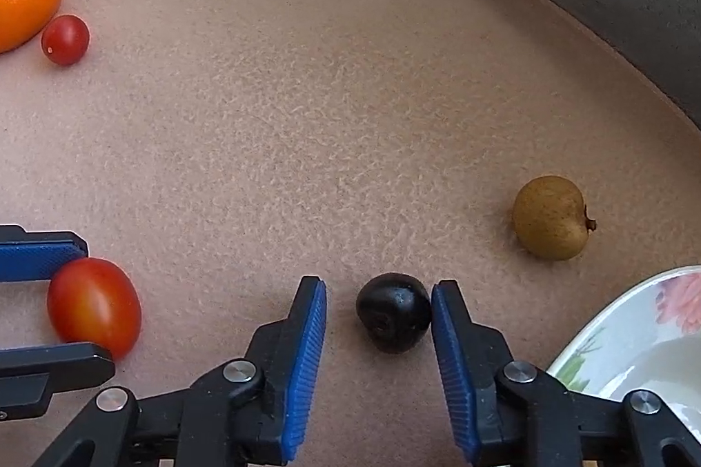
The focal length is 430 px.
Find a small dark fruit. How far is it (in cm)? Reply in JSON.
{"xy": [392, 311], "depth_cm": 11.5}
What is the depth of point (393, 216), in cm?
14.6
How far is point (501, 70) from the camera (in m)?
0.181
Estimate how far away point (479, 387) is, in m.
0.075
